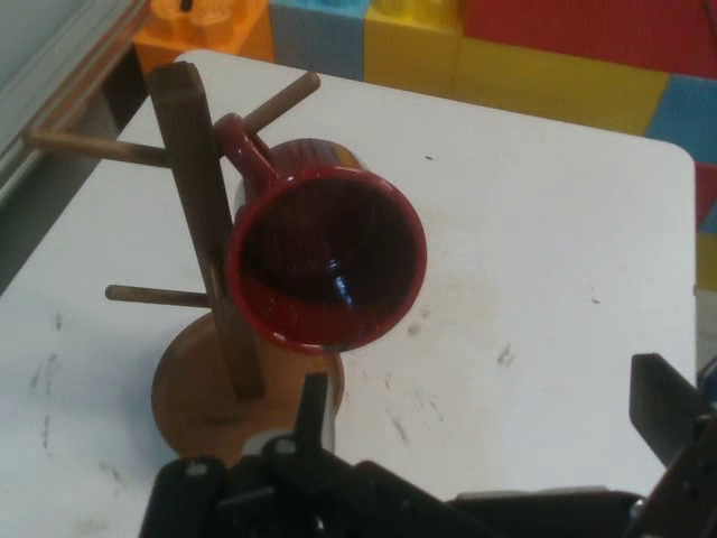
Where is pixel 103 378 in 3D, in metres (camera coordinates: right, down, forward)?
(-0.209, 0.090, 0.560)

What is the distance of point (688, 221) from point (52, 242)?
610mm

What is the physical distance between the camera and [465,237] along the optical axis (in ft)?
2.141

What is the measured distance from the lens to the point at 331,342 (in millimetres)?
346

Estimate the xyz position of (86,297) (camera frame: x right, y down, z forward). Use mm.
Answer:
(-242, 26, 605)

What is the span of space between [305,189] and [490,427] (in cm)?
26.4

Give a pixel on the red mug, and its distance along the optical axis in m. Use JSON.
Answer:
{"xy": [325, 251], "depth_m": 0.406}

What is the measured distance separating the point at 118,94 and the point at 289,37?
0.958ft

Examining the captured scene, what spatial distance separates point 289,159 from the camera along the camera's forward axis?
0.335 m

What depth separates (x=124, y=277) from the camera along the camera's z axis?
24.39 inches

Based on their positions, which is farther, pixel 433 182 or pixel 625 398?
pixel 433 182

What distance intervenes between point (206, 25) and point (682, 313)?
71.7 cm

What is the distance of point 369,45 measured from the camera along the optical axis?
1.079m

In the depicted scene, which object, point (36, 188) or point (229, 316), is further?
point (36, 188)

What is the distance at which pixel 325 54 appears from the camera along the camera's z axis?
3.647 feet

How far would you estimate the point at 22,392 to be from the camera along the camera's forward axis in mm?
551

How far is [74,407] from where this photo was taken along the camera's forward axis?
0.544 m

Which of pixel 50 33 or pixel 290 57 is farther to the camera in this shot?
pixel 290 57
